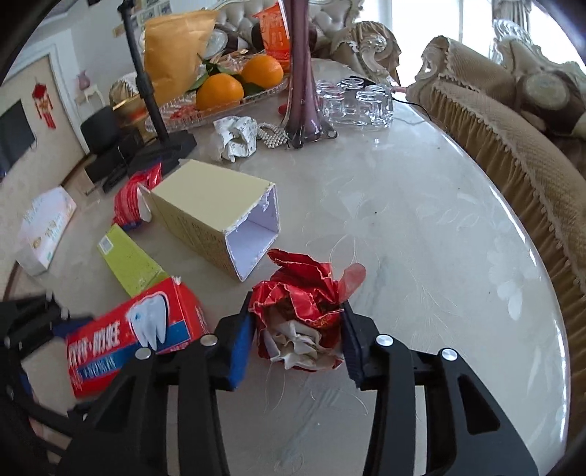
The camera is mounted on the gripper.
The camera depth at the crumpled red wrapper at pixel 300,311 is 0.093 m.
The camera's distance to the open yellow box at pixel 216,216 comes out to 0.113 m.
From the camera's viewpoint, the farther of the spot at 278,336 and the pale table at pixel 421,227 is the pale table at pixel 421,227.
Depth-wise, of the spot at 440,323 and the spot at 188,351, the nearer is the spot at 188,351.
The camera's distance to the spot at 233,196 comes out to 0.123 m.
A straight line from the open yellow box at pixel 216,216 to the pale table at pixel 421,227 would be 0.143 m long.
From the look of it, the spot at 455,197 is 0.171 m from the camera.
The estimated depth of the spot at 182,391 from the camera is 0.049 m.
